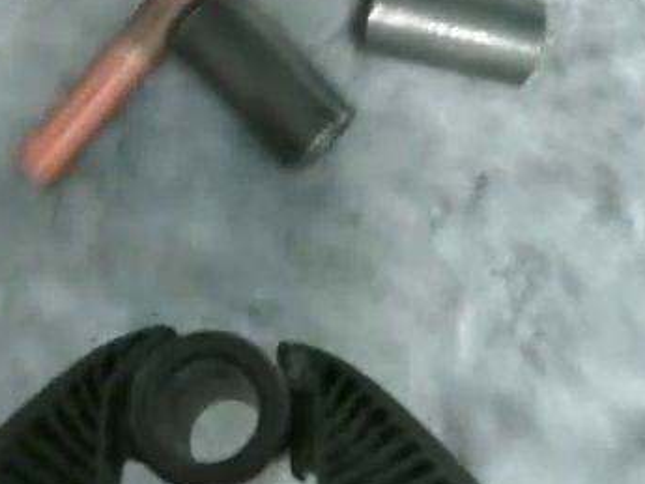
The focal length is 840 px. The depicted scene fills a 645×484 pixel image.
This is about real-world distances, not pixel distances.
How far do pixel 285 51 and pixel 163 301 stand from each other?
0.053m

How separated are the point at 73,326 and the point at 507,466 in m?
0.084

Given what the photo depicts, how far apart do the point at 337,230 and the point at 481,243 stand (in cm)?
2.9

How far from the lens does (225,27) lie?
158mm

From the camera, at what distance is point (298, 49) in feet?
0.532

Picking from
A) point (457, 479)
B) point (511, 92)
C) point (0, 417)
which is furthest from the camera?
point (511, 92)

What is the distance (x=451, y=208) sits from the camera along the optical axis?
0.168 m

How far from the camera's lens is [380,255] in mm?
165

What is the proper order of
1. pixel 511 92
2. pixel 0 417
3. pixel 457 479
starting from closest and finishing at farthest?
pixel 457 479
pixel 0 417
pixel 511 92

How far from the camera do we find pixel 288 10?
170mm

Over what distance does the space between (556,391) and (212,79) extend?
0.089m

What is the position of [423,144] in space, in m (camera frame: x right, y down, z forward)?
(0.020, -0.020, 0.170)

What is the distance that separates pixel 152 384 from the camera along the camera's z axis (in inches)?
4.31

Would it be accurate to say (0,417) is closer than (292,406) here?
No

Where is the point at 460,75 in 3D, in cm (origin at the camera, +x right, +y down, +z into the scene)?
(2.8, -3.4, 17.4)

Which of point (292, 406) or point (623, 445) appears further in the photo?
point (623, 445)

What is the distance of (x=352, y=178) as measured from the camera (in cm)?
16.6

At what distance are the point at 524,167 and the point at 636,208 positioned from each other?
2.4 centimetres

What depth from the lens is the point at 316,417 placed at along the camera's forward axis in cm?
11.1

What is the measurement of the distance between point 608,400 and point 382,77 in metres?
0.077

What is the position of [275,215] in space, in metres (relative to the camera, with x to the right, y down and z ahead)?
(-0.009, -0.005, 0.163)

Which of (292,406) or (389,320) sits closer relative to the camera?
(292,406)

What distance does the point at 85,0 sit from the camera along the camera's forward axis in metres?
0.164
